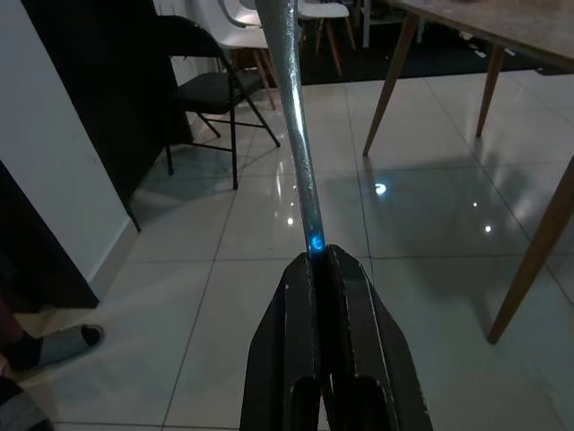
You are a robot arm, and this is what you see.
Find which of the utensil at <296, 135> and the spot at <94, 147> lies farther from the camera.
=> the spot at <94, 147>
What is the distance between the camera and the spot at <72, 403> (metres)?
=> about 0.865 meters
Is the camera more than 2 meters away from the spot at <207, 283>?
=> no
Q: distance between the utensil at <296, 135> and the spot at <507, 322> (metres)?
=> about 0.954 meters
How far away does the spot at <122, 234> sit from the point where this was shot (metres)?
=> about 1.206 meters
